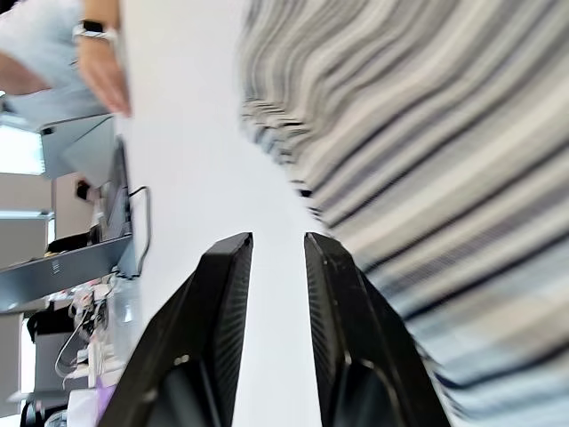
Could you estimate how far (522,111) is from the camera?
0.286 feet

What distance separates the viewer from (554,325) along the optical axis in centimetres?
8.1

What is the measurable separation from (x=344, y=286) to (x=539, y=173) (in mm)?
75

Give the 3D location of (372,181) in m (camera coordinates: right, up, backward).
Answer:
(0.040, 0.022, -0.125)

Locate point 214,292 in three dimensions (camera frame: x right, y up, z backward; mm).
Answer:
(-17, -15, -63)

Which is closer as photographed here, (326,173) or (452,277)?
(452,277)

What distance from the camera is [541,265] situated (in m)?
0.083

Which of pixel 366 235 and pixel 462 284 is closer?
pixel 462 284

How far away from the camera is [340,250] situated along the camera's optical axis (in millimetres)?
77

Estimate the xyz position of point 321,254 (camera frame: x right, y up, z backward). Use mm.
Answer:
(10, -7, -75)

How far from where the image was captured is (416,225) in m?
0.108

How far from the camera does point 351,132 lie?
0.448 feet

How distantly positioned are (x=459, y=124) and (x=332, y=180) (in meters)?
0.061

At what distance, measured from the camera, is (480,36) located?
0.315ft

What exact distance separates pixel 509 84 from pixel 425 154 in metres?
0.032

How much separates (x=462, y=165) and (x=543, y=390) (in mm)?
77

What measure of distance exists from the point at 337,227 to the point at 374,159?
0.038 metres

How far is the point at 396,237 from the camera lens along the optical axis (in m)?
0.114

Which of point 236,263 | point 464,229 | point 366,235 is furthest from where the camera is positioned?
point 366,235

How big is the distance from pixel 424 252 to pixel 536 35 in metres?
0.079

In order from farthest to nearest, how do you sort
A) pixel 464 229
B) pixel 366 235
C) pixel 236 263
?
pixel 366 235 > pixel 464 229 > pixel 236 263

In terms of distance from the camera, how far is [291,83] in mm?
176

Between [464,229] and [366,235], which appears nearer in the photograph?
[464,229]
